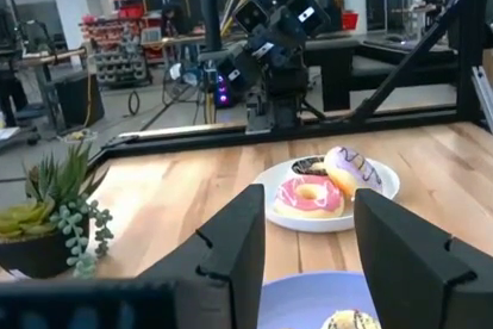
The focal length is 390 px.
> Set the gripper width for the pink-frosted donut at pixel column 309, row 197: how wide is it?
That'd be about 72 millimeters.
> Tell me the distance from the camera to the white plate at pixel column 309, row 225.
It's roughly 380 millimeters from the lens.
> Which of the two, the lavender plate at pixel column 301, row 298 or the pink-frosted donut at pixel column 309, row 197, is further from the camera?
It would be the pink-frosted donut.
